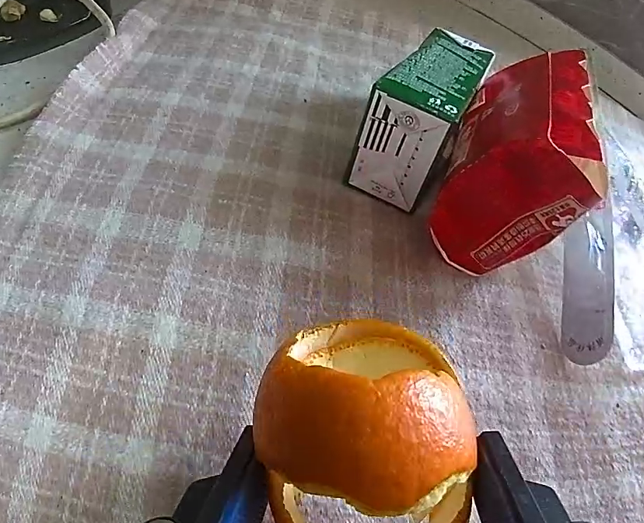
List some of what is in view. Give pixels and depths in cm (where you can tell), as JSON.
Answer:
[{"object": "green carton", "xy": [417, 115], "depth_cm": 20.6}, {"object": "red bag", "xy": [523, 178], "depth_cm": 18.9}, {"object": "pink checked cloth", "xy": [118, 263], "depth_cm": 19.6}, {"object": "clear plastic bottle", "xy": [588, 287]}, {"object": "hollow orange peel", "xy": [358, 418], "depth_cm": 9.3}]

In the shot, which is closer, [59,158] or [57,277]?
[57,277]

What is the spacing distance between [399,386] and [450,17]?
1.726 feet

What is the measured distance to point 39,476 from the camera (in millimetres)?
134

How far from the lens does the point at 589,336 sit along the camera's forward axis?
8.07 inches

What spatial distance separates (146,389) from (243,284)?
0.06 meters

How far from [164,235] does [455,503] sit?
0.17 meters

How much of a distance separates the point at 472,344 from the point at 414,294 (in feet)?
0.11

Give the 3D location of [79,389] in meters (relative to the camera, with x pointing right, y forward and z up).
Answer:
(-0.092, 0.158, -0.045)

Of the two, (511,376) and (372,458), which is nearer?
(372,458)

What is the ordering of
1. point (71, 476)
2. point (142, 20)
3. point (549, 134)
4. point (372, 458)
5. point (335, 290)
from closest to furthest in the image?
point (372, 458), point (71, 476), point (549, 134), point (335, 290), point (142, 20)

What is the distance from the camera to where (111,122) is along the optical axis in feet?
0.82

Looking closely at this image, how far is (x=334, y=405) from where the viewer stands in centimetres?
9.5

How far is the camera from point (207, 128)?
0.852 ft

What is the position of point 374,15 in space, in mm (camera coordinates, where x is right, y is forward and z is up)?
(43, 404, 231)

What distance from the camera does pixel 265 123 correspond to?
0.27 m

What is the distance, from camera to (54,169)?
221 mm

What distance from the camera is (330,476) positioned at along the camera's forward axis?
0.298ft
